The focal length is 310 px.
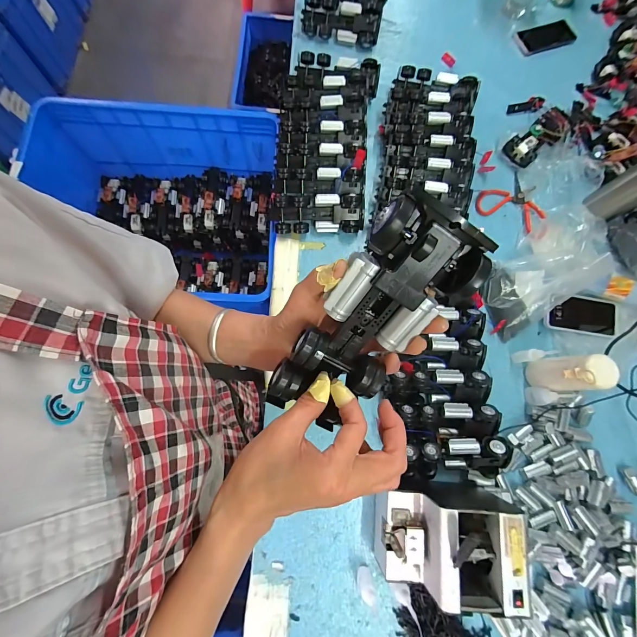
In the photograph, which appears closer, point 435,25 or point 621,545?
point 621,545

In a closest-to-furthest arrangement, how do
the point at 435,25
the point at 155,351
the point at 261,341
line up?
the point at 155,351 < the point at 261,341 < the point at 435,25

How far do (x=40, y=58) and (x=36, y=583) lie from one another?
6.311ft

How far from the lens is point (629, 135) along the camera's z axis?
71.9 cm

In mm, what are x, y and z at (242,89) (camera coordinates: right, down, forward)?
(-366, -1099, 1473)

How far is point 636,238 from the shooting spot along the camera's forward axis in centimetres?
63.4

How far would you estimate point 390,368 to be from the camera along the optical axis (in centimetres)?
24.7

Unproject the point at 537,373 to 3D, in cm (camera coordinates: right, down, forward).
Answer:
(41.5, 10.3, 58.0)

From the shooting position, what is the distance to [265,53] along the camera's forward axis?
153.5 centimetres

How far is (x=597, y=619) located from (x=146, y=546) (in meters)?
0.76

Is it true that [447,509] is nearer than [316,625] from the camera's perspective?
Yes

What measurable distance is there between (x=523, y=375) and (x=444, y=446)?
24.1 cm

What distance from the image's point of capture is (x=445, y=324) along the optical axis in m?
0.23

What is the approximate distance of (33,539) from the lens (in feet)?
0.47

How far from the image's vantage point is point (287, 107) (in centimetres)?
66.3

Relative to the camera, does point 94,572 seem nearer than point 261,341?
Yes

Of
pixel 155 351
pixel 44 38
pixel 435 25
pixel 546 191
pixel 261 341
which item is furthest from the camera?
pixel 44 38

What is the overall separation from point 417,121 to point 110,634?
853mm

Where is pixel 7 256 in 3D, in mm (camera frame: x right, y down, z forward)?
(-161, -32, 159)

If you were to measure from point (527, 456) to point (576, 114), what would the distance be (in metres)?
0.81

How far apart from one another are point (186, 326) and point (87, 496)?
0.17 meters

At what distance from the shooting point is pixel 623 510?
55.3 centimetres

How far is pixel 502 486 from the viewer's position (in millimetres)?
544
